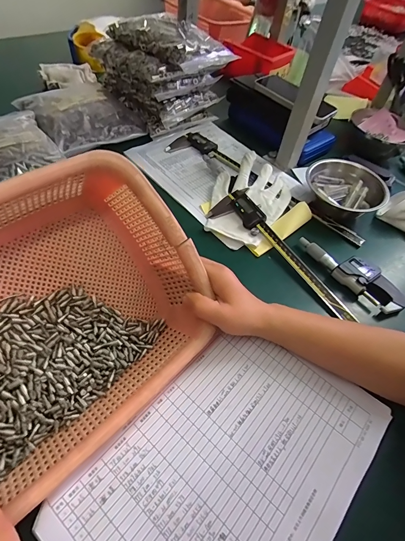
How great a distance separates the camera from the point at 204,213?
1.638 feet

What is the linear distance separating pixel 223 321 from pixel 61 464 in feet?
0.60

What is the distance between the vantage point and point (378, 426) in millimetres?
325

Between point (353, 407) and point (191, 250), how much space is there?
0.24 m

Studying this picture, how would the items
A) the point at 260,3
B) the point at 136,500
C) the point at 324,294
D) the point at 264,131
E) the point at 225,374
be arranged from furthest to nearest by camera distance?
1. the point at 260,3
2. the point at 264,131
3. the point at 324,294
4. the point at 225,374
5. the point at 136,500

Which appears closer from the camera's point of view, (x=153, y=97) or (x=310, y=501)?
(x=310, y=501)

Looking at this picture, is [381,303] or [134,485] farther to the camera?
[381,303]

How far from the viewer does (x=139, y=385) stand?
0.30 meters

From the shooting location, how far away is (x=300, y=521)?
27.3 cm

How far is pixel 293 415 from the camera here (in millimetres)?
325

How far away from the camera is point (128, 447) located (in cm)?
29.5

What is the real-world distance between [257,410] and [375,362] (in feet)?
0.42

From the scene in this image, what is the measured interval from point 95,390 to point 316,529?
0.761ft

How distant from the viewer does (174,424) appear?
1.019ft

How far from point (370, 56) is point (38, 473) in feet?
3.81

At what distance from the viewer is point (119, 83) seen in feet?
2.13

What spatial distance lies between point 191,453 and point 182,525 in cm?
5.3

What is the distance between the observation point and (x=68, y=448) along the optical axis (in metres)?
0.27

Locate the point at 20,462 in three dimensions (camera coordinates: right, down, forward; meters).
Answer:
(-0.156, 0.164, 0.271)

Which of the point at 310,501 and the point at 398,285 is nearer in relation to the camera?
the point at 310,501

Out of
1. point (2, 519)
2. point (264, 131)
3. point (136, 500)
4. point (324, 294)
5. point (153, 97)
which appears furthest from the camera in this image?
point (264, 131)

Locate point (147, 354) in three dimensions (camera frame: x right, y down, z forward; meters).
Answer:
(-0.060, 0.091, 0.342)

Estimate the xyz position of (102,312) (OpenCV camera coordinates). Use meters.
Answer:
(-0.106, 0.044, 0.335)
